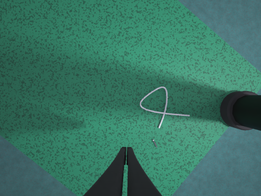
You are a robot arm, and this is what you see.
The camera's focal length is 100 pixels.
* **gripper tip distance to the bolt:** 125 mm.
